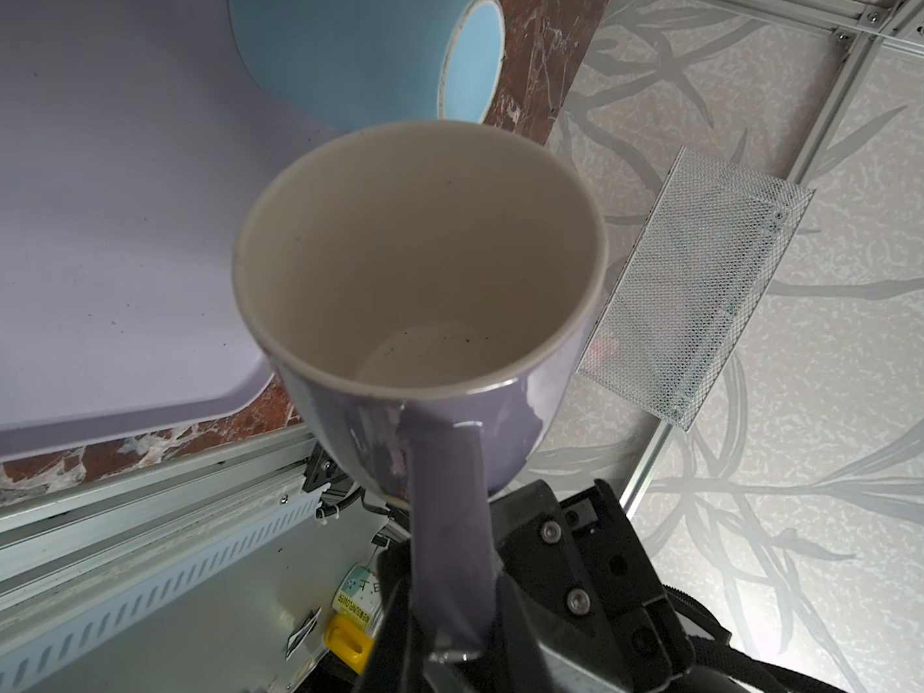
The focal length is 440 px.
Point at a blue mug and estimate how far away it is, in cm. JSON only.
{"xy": [370, 40], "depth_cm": 17.6}
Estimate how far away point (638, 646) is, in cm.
14.0
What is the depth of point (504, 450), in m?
0.099
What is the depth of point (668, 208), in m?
0.696
